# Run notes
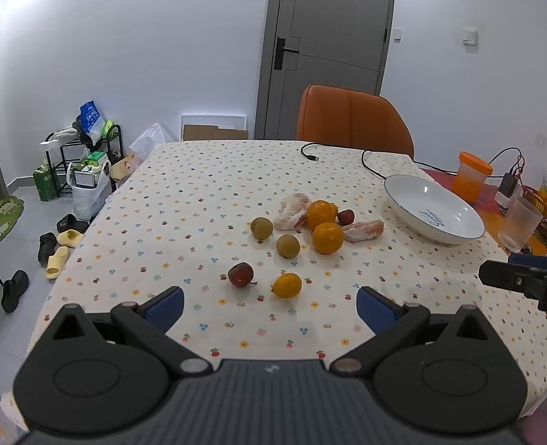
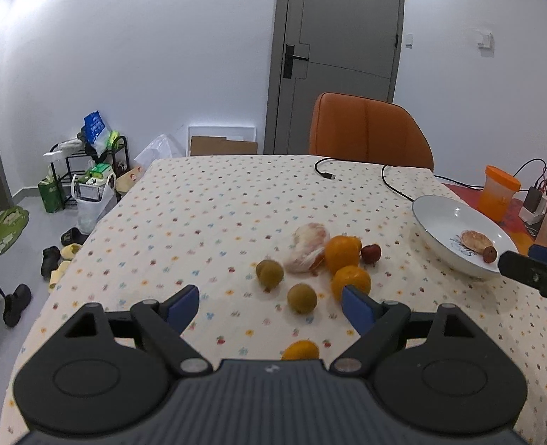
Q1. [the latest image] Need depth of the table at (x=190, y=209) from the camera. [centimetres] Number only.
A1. 36.9

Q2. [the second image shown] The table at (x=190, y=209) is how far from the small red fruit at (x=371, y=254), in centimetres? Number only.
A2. 25.4

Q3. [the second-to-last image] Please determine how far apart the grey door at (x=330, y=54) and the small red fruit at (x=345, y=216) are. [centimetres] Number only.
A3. 165.3

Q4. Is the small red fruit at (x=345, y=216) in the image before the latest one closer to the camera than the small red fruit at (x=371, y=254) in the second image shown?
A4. no

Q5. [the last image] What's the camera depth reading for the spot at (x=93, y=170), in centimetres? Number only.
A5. 136.0

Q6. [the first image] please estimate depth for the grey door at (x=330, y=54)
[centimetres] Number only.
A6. 151.2

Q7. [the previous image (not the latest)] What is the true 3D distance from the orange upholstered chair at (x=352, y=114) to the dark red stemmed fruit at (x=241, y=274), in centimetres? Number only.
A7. 76.2

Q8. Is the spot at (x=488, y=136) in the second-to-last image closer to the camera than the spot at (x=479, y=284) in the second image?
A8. no

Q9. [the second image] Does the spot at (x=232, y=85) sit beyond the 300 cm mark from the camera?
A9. no

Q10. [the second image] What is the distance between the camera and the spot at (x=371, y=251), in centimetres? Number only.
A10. 29.1

